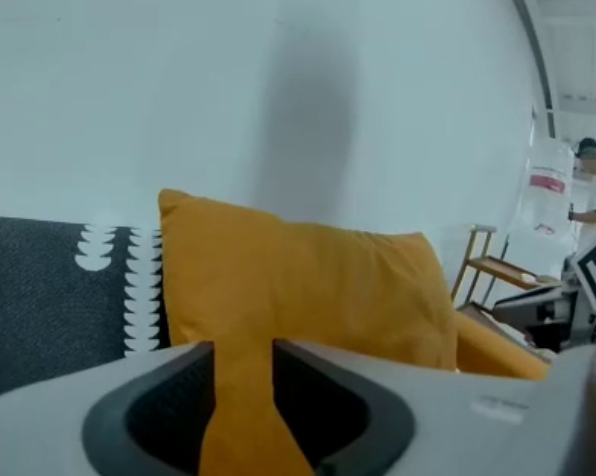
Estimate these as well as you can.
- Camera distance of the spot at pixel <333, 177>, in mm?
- roughly 441 mm
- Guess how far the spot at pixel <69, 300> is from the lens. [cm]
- roughly 18.3 cm
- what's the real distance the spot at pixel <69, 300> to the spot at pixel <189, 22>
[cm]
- roughly 41.1 cm
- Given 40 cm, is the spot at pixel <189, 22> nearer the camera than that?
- yes
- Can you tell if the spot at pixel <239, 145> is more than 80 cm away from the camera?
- no
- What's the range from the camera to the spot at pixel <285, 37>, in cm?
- roughly 30.3 cm
